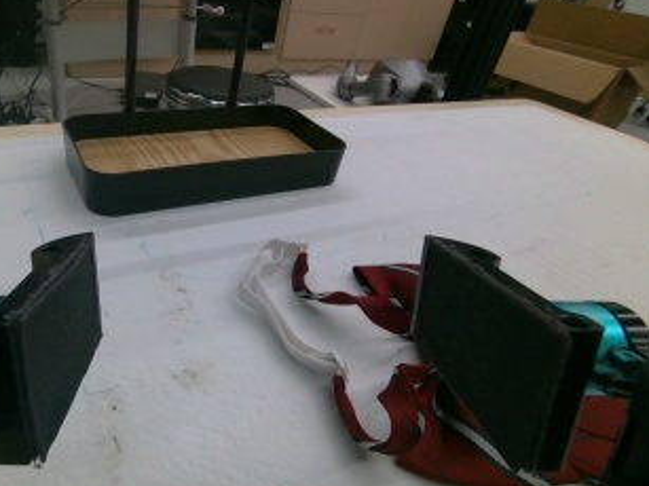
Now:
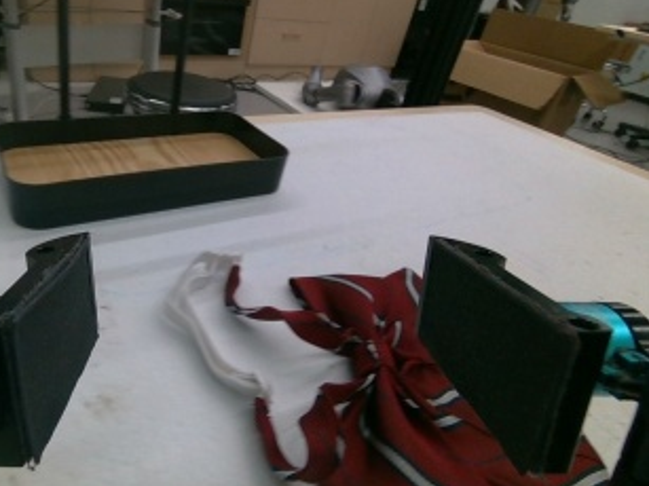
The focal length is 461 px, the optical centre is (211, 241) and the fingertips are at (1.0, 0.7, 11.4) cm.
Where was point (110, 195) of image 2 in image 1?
[177, 185]
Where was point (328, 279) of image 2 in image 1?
[393, 268]
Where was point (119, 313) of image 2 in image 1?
[195, 296]
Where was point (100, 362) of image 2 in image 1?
[181, 340]
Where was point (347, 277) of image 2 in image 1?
[412, 267]
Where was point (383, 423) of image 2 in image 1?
[457, 403]
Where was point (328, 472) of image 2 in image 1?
[410, 444]
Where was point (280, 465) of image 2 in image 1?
[361, 437]
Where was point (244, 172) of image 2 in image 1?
[301, 164]
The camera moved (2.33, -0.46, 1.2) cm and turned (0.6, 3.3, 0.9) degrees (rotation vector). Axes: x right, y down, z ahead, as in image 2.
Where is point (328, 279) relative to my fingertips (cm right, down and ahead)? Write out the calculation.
Match in image 1: (393, 268)
Lens distortion: small
Without the rotation = (393, 268) rotated by (-0.6, -3.3, -0.9) degrees = (363, 270)
Parallax in x = 363 − 328 = 35 px
Pixels from centre = 363 − 211 = 152 px
Depth = (focal length × move right − pixels from centre × move ahead) ÷ parallax = (461 × 2.33 − 152 × 1.2) ÷ 35 = (1074.13 − 182.4) ÷ 35 = 891.73 ÷ 35 = 25.5 cm
Right of the camera = (x − centre x) × depth ÷ focal length = (328 − 211) × 25.5 ÷ 461 = 6.5 cm
Down from the camera = (y − centre y) × depth ÷ focal length = (279 − 241) × 25.5 ÷ 461 = 2.1 cm
From the fingertips = (right, down, depth) − fingertips = (6.5, 2.1, 25.5) − (1.0, 0.7, 11.4) = (5.5, 1.4, 14.1) cm
Between the fingers? no
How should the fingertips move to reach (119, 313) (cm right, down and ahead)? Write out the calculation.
Match in image 1: (195, 296)
Lens distortion: small
Without the rotation = (195, 296) rotated by (-0.6, -3.3, -0.9) degrees = (169, 302)
Parallax in x = 169 − 119 = 50 px
Pixels from centre = 169 − 211 = -42 px
Depth = (focal length × move right − pixels from centre × move ahead) ÷ parallax = (461 × 2.33 − (-42) × 1.2) ÷ 50 = (1074.13 − (-50.4)) ÷ 50 = 1124.53 ÷ 50 = 22.5 cm
Right of the camera = (x − centre x) × depth ÷ focal length = (119 − 211) × 22.5 ÷ 461 = -4.5 cm
Down from the camera = (y − centre y) × depth ÷ focal length = (313 − 241) × 22.5 ÷ 461 = 3.5 cm
From the fingertips = (right, down, depth) − fingertips = (-4.5, 3.5, 22.5) − (1.0, 0.7, 11.4) = (-5.5, 2.8, 11.1) cm
Between the fingers? no
